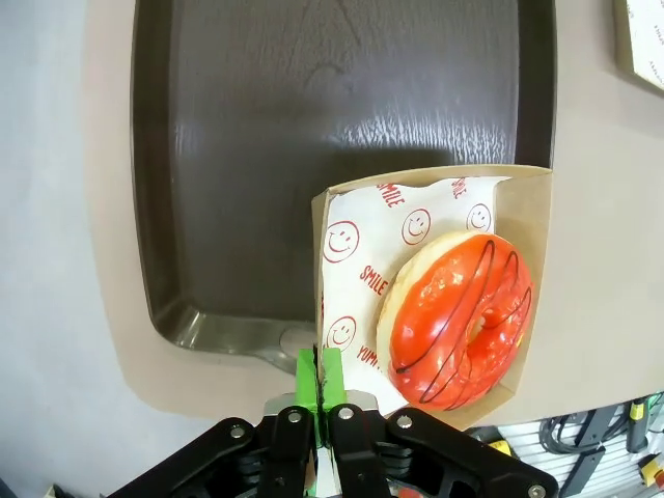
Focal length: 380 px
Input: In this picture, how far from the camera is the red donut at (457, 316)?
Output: Close to 6.2 in.
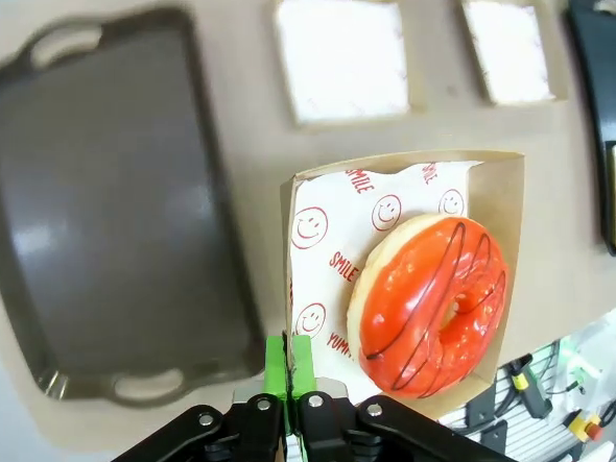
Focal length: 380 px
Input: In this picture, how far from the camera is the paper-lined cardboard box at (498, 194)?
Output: Close to 6.8 in.
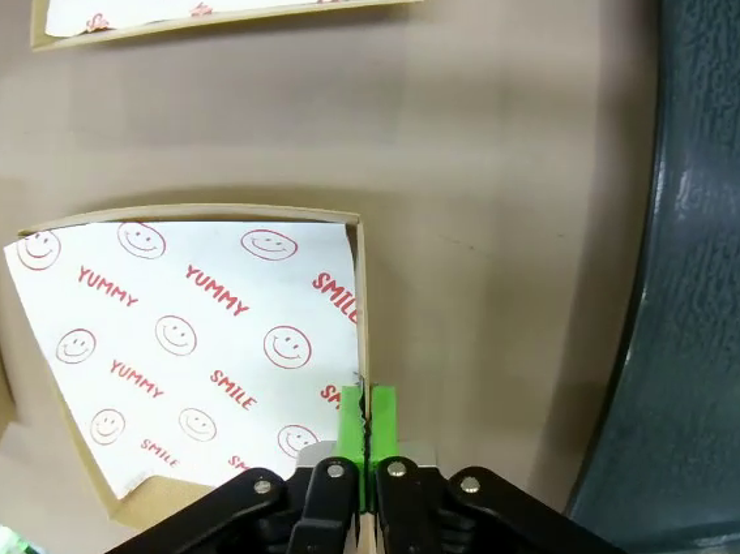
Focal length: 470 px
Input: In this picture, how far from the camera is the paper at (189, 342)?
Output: Close to 6.1 in.
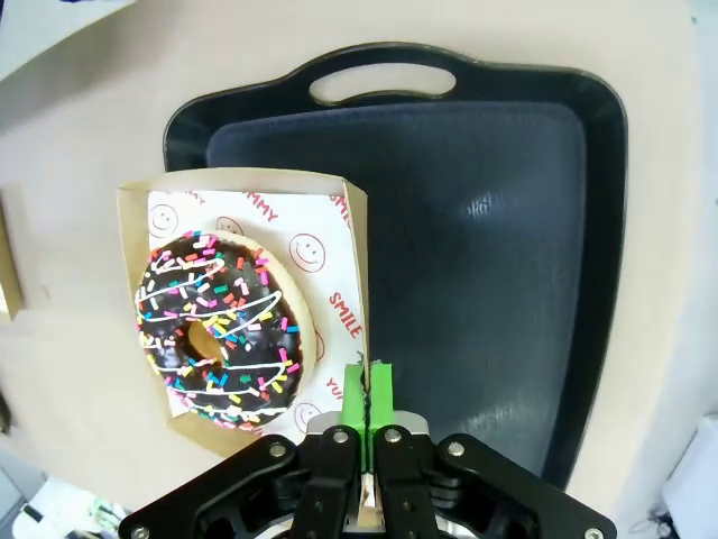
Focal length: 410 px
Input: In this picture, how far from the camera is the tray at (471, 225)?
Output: Close to 9.7 in.
